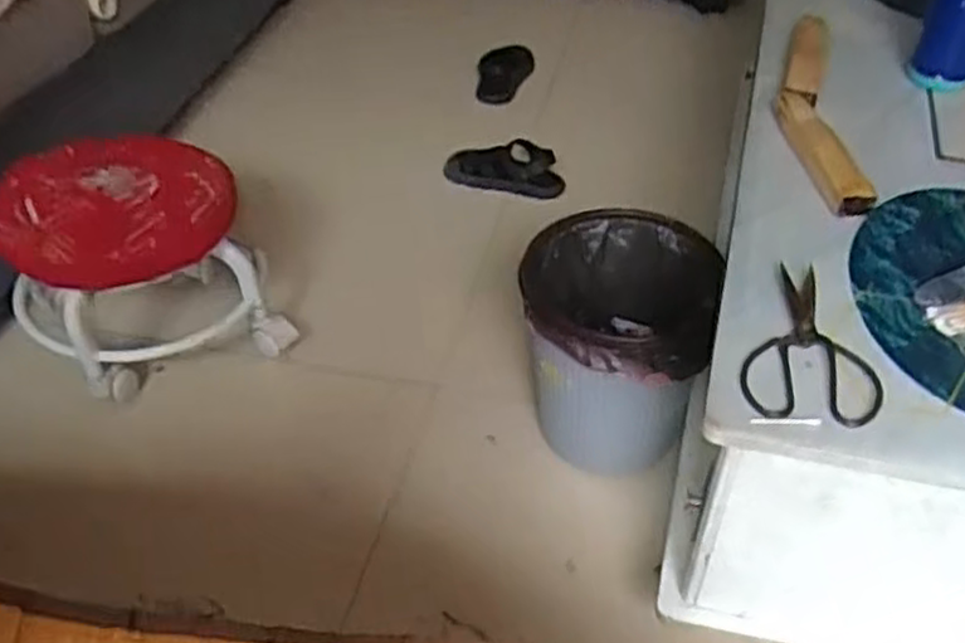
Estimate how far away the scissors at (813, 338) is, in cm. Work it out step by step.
Edge pixels: (782, 263), (782, 420)
Physical size across the view ~ 13.7 cm
Apparent size = 420 - 263 = 157 px
Focal length ~ 870 px
Distance from the camera = focal length * physical size / apparent size = 870 * 13.7 / 157 = 75.9 cm
